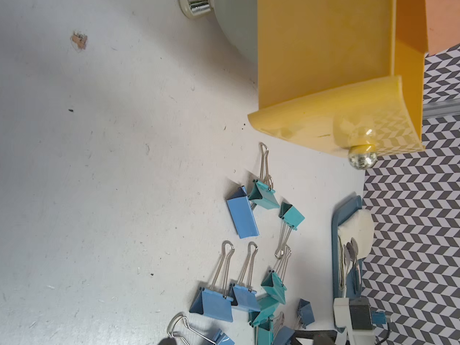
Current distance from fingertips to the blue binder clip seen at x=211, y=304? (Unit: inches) 6.7 inches.
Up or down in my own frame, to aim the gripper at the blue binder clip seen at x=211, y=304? Down.
